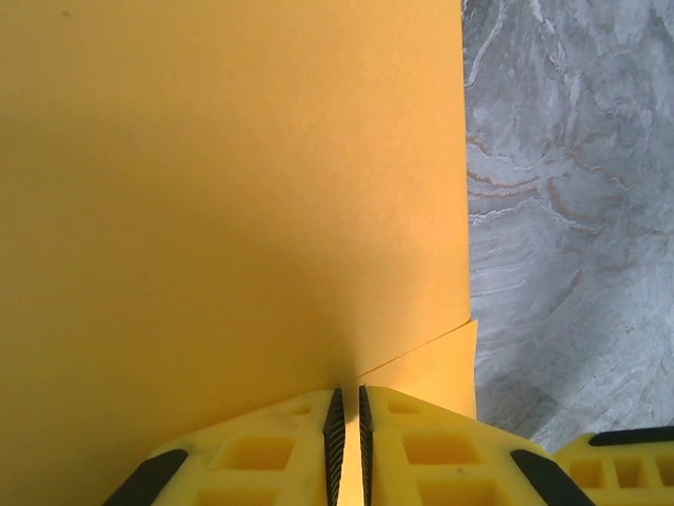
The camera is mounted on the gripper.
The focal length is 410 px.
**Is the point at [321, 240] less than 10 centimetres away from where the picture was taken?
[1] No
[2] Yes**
2

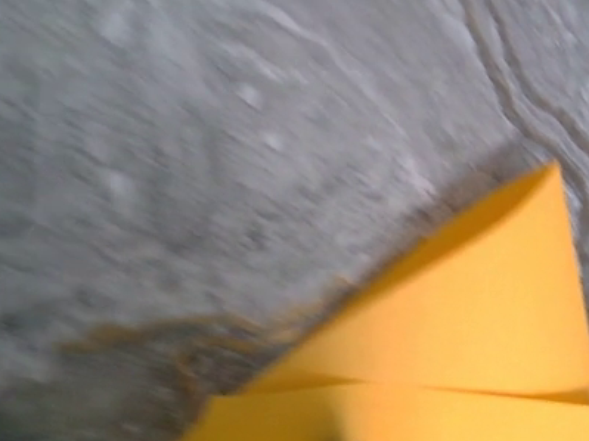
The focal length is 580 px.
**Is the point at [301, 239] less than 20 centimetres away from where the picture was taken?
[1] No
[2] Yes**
2

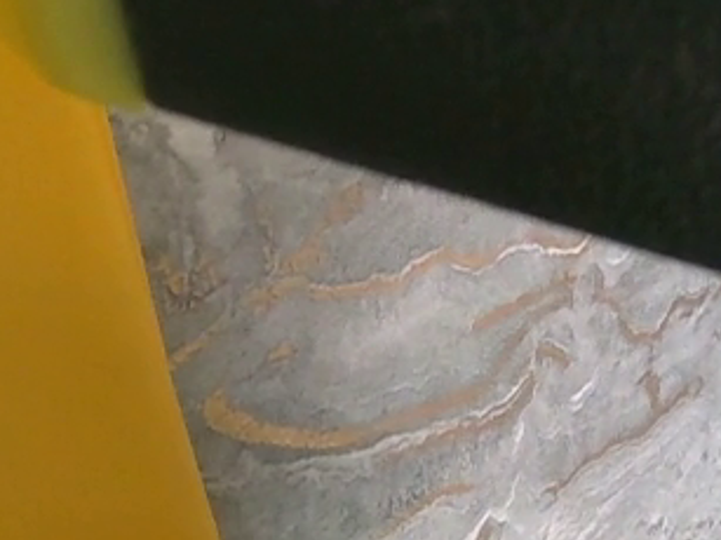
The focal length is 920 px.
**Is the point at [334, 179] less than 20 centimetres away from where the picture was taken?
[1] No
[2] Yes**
2

